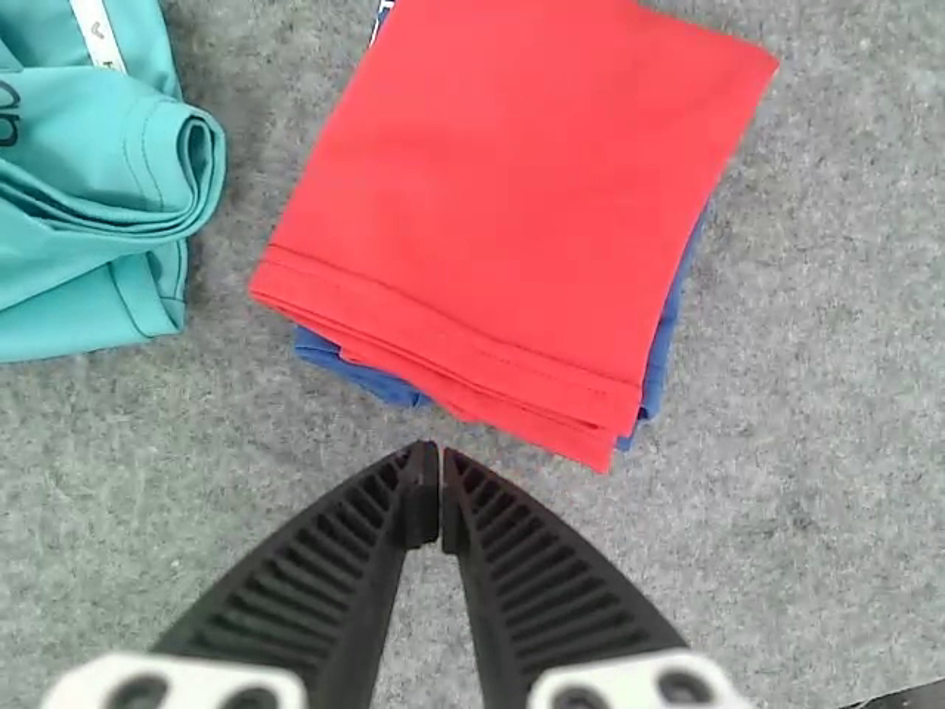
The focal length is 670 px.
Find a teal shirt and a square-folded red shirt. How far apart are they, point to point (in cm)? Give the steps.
Teal shirt: pixel (112, 166), depth ≈ 23.1 cm
Square-folded red shirt: pixel (520, 155), depth ≈ 23.2 cm
Gap across the image ≈ 14.0 cm
Depth gap = 23.2 - 23.1 = 0.1 cm
Total distance = sqrt(gap across the image^2 + depth gap^2) = sqrt(14.0^2 + 0.1^2) = 14.0 cm
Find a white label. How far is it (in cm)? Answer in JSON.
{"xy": [110, 58], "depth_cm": 24.0}
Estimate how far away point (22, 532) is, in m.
0.255
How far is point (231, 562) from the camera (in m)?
0.270
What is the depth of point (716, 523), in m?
0.309
